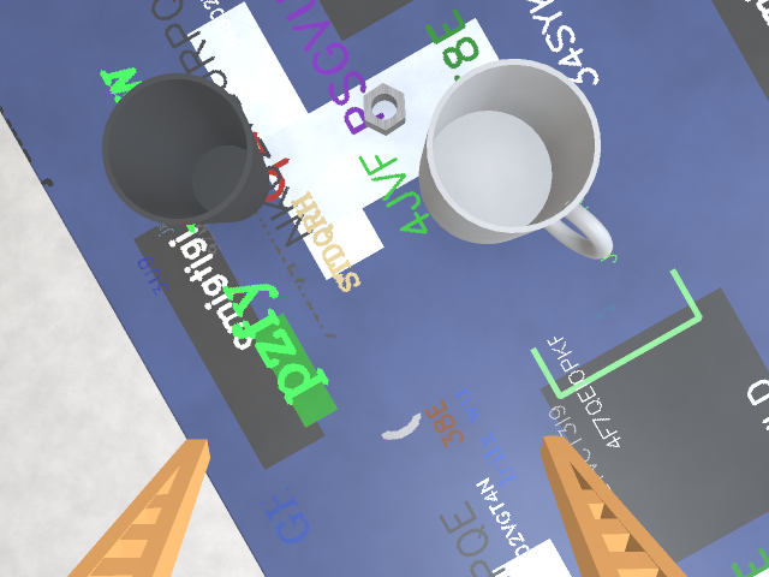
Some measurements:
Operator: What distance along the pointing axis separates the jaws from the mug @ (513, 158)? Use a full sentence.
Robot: Counting only the direction the gripper points, the mug @ (513, 158) is ahead of the jaw tips by 28.0 cm.
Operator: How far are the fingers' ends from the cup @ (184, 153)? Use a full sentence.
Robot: The gap from the gripper tips to the cup @ (184, 153) is around 29.2 cm.
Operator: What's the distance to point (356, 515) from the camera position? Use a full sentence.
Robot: The range from the camera to point (356, 515) is 37.3 cm.
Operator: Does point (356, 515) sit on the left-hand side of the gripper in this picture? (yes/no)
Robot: yes
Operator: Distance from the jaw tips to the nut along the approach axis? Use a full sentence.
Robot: The approach depth from the fingertips to the nut is about 29.3 cm.
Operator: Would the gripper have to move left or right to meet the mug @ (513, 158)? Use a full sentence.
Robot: Horizontally, the mug @ (513, 158) is offset from the gripper to the right.
